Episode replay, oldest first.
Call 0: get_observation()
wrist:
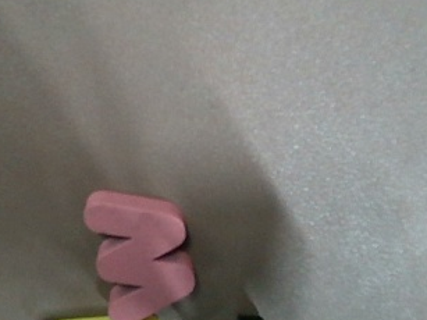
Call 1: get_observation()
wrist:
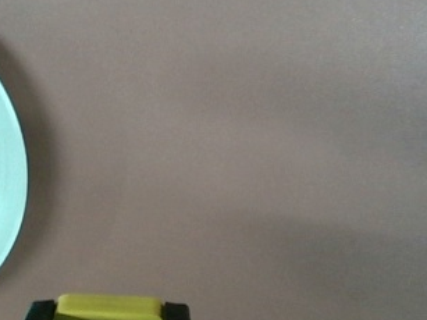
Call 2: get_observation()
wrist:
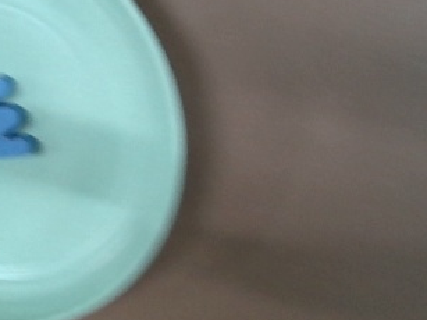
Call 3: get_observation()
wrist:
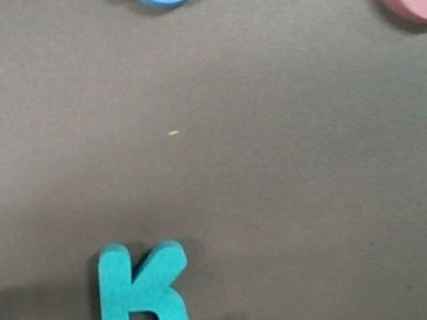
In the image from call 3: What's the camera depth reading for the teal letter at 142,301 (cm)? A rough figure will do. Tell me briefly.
The depth of the teal letter at 142,301 is 15 centimeters.
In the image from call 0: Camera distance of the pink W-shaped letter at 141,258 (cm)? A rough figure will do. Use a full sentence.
The camera sees the pink W-shaped letter at 141,258 at a depth of 13 centimeters.
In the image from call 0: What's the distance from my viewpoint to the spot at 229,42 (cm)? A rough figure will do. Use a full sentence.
The distance from the camera to the spot at 229,42 comes out to 13 centimeters.
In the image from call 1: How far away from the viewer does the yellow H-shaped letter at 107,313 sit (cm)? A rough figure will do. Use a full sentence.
Along the camera's viewing axis, the yellow H-shaped letter at 107,313 is 14 centimeters out.
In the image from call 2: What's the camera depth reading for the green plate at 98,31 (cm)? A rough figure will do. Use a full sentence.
The picture puts the green plate at 98,31 at a depth of 23 centimeters.
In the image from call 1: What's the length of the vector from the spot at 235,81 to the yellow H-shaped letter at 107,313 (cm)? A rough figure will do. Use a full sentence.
The estimated distance from the yellow H-shaped letter at 107,313 to the spot at 235,81 is 18 centimeters.
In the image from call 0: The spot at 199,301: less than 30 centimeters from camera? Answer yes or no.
Yes
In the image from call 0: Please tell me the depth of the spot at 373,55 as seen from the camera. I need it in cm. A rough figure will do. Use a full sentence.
The spot at 373,55 lies at roughly 13 centimeters from the camera.
